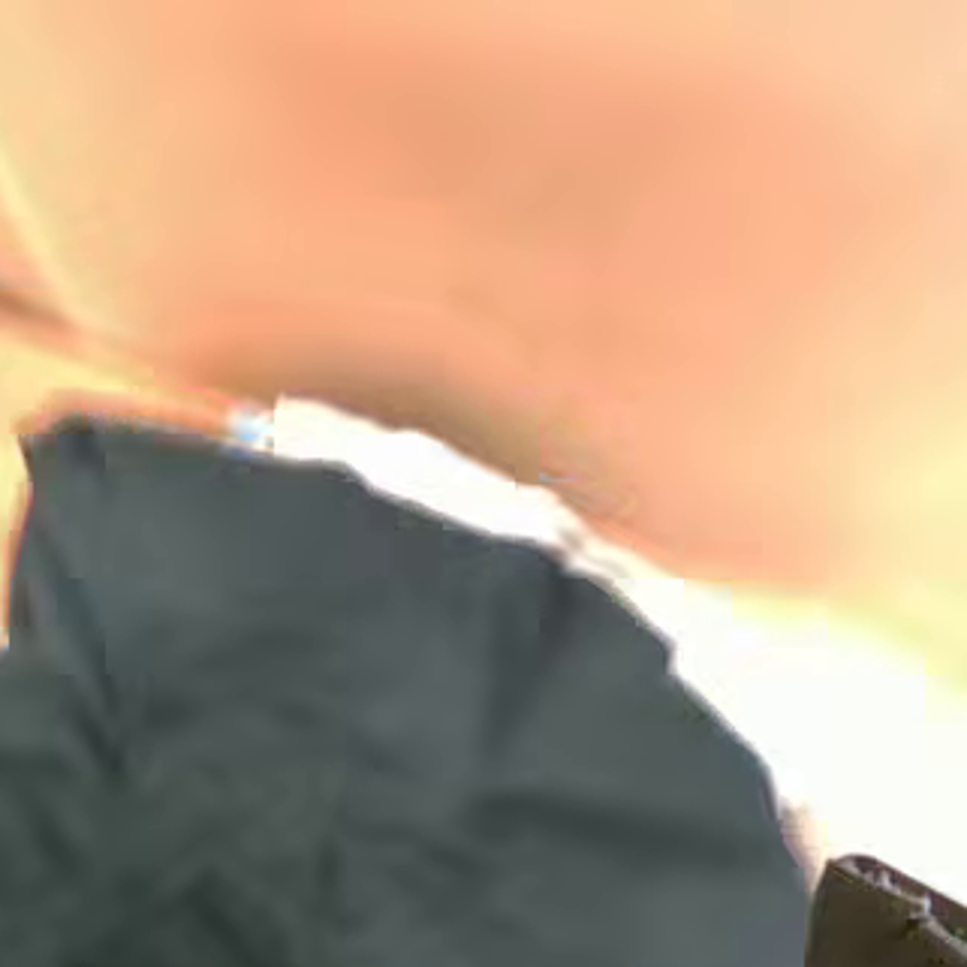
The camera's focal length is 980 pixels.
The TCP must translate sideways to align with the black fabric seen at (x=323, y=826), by 0.6 cm to the left.
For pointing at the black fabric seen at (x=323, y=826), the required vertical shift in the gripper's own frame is down.
